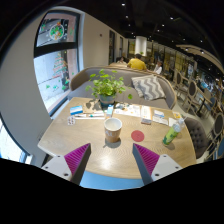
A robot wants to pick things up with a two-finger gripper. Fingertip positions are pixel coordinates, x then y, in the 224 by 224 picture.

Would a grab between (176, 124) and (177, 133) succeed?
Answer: No

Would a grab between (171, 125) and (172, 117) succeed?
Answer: No

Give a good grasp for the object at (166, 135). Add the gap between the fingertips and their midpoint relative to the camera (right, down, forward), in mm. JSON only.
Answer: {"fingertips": [[175, 120], [182, 124]], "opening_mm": 59, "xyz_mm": [365, 60, 371]}

